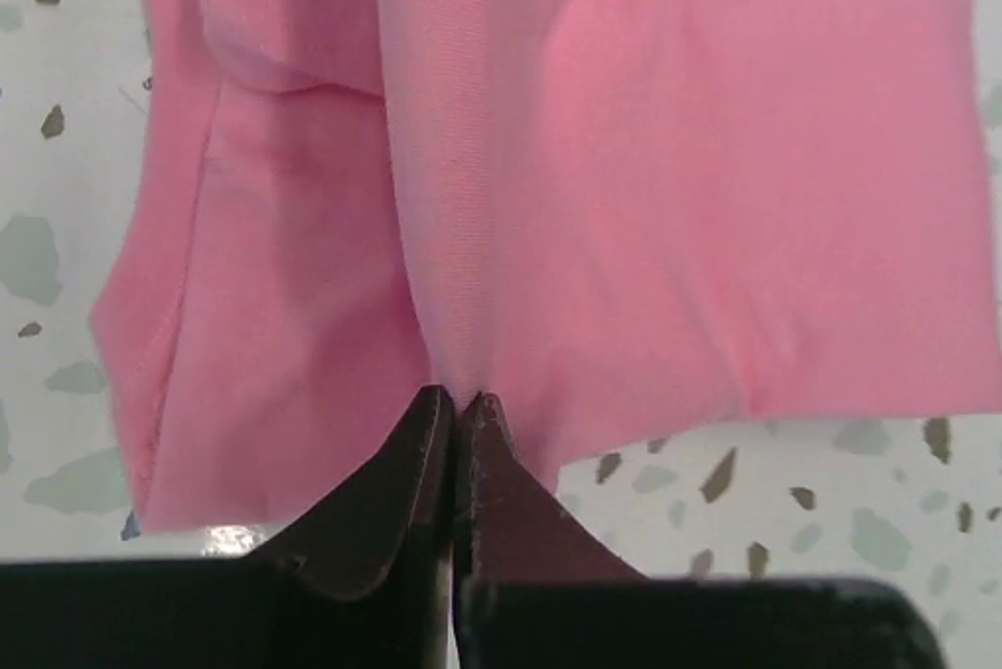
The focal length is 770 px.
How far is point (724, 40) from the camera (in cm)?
21.3
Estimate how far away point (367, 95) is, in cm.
18.9
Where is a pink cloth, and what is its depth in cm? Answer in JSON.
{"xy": [565, 105], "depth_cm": 19.3}
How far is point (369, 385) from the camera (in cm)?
19.3
